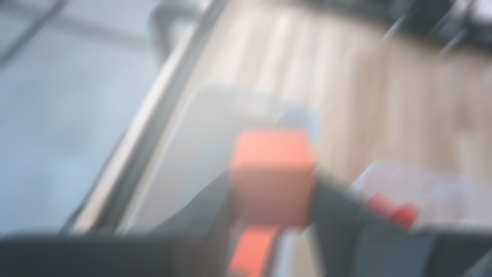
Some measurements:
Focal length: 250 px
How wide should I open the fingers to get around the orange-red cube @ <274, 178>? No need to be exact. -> ~3 cm
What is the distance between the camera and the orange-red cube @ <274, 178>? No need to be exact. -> ~9 cm
